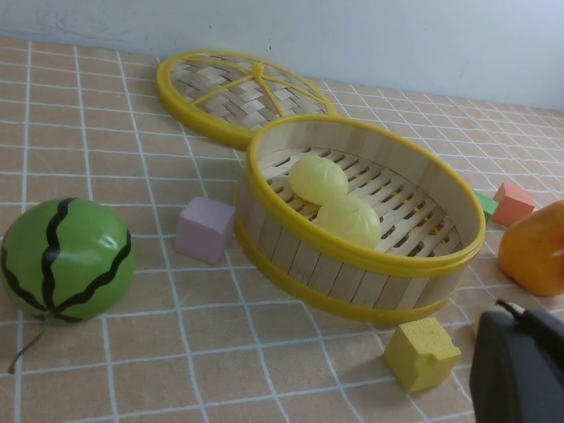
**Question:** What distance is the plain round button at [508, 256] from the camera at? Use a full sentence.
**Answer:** There isn't a plain round button in this view.

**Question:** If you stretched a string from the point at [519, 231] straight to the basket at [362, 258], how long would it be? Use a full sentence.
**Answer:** The point at [519, 231] and the basket at [362, 258] sit about 20.2cm from each other.

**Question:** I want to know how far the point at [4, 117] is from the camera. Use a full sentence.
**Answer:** The depth at the point at [4, 117] is 50.2cm.

